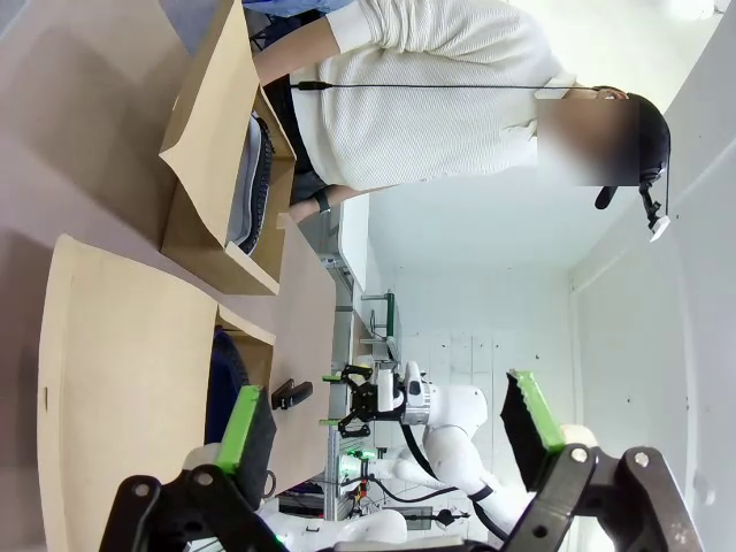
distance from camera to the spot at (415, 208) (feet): 12.2
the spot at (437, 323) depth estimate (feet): 14.1
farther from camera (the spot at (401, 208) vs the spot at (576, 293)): spot at (576, 293)
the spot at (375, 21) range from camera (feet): 2.2
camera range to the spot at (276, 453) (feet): 2.5
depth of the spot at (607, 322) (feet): 11.7
